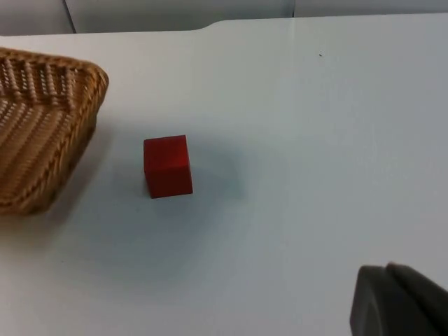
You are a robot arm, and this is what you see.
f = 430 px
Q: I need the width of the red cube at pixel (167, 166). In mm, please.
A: 49 millimetres
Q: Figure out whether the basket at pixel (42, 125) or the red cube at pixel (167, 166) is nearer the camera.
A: The red cube
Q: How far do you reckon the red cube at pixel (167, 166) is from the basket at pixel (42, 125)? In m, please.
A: 0.21 metres
